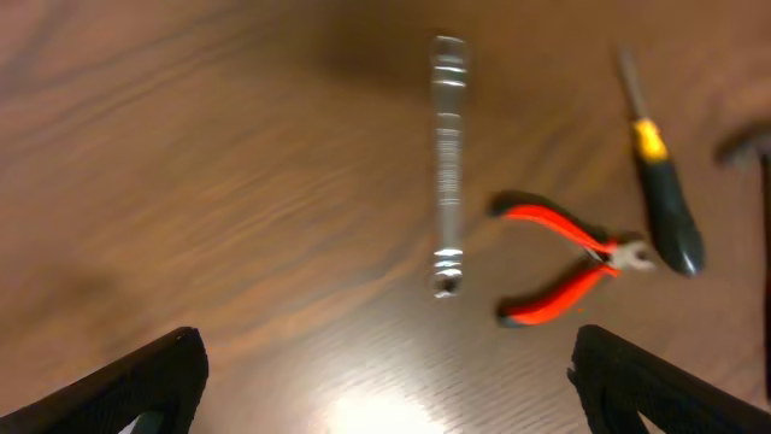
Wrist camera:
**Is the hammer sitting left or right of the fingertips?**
My answer: right.

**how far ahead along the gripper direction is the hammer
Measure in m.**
The hammer: 0.179 metres.

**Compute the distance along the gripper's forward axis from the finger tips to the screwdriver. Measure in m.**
The screwdriver: 0.146 metres.

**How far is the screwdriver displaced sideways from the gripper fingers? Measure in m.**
0.188 metres to the right or so.

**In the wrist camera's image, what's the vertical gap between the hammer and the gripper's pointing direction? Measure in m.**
Offset is 0.008 metres up.

